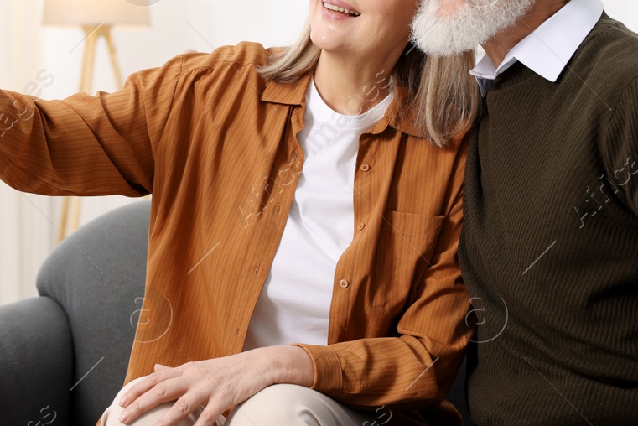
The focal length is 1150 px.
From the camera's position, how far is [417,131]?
1694mm

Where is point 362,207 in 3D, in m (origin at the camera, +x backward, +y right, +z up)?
(-1.66, 0.06, 0.01)

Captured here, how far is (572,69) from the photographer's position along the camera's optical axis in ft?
4.96

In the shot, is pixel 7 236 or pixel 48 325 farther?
pixel 7 236

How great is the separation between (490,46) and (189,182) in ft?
1.60

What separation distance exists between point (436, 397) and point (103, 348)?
678 mm

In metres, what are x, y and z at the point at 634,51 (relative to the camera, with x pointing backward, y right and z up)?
(-1.44, 0.40, 0.20)

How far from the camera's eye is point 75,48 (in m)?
4.69

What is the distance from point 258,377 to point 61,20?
3053 millimetres

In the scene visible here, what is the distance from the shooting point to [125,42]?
190 inches

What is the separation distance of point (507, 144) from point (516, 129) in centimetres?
2

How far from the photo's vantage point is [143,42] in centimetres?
482

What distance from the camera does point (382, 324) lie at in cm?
165

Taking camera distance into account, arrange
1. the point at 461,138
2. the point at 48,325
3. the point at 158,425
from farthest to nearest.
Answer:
the point at 48,325, the point at 461,138, the point at 158,425

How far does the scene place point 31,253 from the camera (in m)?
4.72

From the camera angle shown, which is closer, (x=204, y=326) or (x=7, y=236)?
(x=204, y=326)

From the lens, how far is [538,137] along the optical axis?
150 cm

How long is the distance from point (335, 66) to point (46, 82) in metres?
3.25

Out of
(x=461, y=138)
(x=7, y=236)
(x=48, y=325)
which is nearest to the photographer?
(x=461, y=138)

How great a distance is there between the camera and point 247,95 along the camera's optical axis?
5.75 feet

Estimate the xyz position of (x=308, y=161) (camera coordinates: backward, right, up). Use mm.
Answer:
(-1722, -15, 77)

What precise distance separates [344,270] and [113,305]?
1.85 ft

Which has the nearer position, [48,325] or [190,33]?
[48,325]
